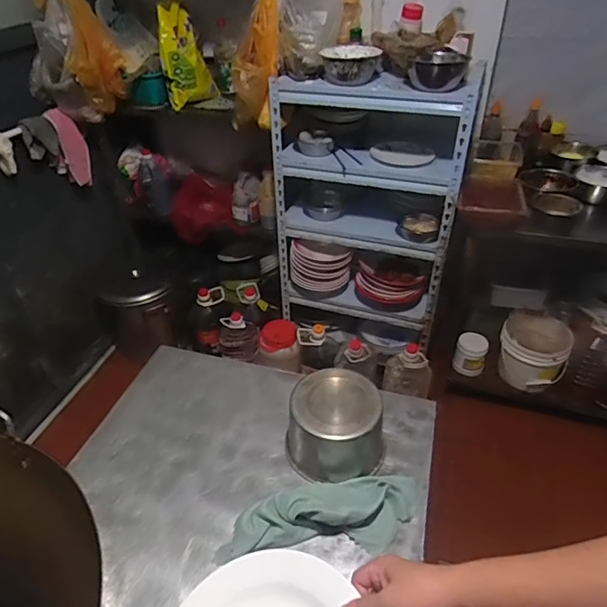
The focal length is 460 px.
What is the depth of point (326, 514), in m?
0.664
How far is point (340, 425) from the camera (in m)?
0.724
